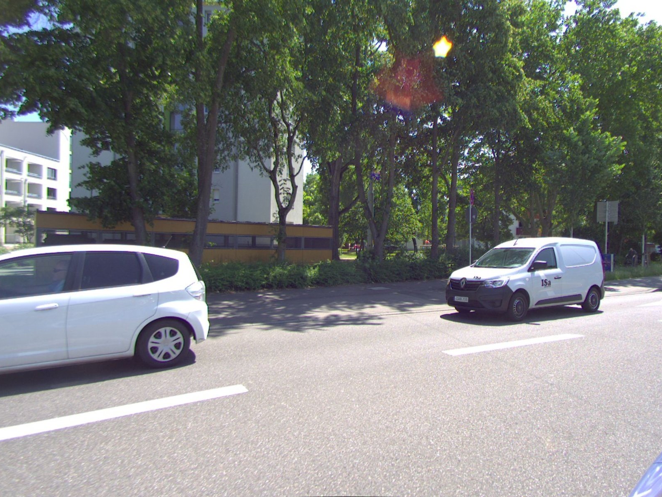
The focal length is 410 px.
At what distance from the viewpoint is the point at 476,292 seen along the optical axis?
28.3 feet

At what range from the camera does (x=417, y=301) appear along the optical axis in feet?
36.2

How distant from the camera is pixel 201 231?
617 inches

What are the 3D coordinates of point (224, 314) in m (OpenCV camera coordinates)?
(-2.24, 1.36, 8.84)

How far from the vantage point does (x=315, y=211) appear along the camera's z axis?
68332 millimetres

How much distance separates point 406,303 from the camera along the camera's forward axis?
35.2 feet

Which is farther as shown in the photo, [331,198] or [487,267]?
[331,198]

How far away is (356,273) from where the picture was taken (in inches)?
596

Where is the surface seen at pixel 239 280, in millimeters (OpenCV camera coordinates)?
(-2723, 918, 12459)

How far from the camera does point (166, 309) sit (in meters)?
5.26

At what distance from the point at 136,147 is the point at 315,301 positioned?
21.6ft

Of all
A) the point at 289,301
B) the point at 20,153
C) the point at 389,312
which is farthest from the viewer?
the point at 20,153

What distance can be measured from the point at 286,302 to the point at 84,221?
7662mm

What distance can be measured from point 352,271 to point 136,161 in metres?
7.62

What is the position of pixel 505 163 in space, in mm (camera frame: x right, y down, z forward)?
(9222, -4303, 21221)

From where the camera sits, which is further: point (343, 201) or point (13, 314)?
point (343, 201)

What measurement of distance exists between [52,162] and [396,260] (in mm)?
65716

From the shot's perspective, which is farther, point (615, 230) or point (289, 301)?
point (615, 230)

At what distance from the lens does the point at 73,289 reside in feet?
16.2

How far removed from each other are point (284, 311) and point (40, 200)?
221ft

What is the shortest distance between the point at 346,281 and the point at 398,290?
7.86ft

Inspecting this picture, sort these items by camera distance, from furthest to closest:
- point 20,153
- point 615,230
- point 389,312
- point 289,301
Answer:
point 20,153 → point 615,230 → point 289,301 → point 389,312

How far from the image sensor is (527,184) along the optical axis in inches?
897
